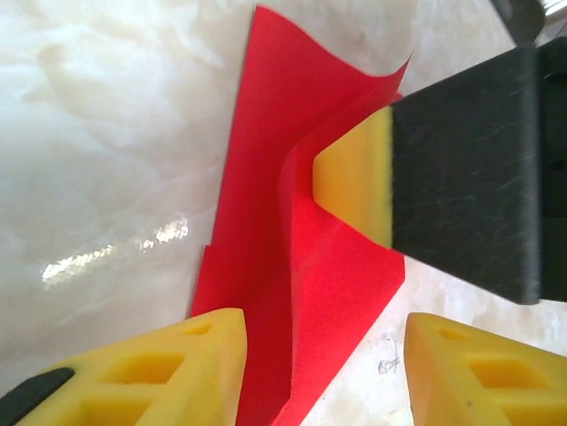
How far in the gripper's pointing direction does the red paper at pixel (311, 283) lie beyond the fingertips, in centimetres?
5.4cm.
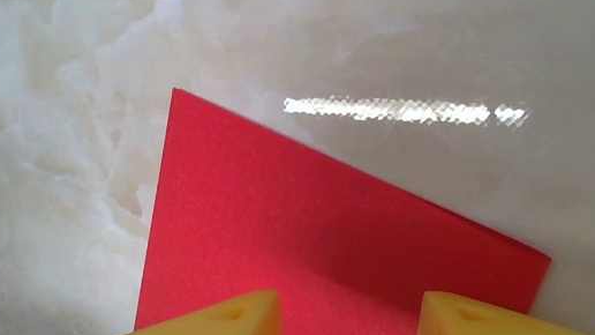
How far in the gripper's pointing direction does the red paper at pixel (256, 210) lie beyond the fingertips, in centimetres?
2.2cm.
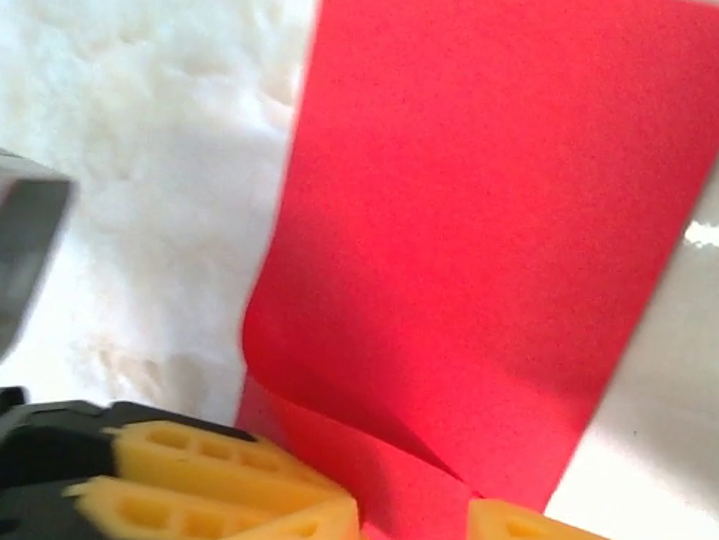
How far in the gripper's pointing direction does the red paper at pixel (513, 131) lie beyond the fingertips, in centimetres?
4.4cm.
